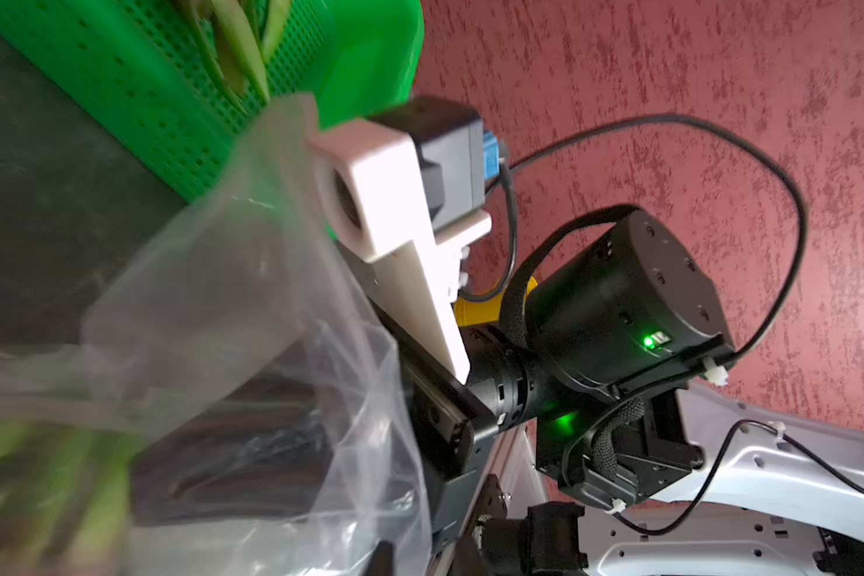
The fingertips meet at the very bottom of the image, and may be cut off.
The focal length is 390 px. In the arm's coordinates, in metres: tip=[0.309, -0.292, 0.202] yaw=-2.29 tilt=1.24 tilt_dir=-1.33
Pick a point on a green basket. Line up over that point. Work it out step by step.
Green basket: at (108, 38)
Where the gripper would land: (78, 540)
Gap right in the image ≈ -0.074 m (measured in the arm's xy plane; from this camera angle, the point appears right of the landing spot)
Gap up in the image ≈ 0.161 m
Image right, in the arm's axes = (cos(yaw), sin(yaw)) = (cos(-2.29), sin(-2.29)) = (-0.659, -0.752)
Image up, in the arm's axes = (-sin(yaw), cos(yaw)) = (0.752, -0.659)
Move = gap right × image right + gap up × image up = -0.074 × (-0.659, -0.752) + 0.161 × (0.752, -0.659) = (0.170, -0.050) m
Goal = tip + move = (0.309, -0.292) + (0.170, -0.050) = (0.479, -0.342) m
Distance to move = √(0.170² + (-0.050)²) = 0.177 m
Lined up before moving (within 0.02 m)? 0.177 ≥ 0.02, so no
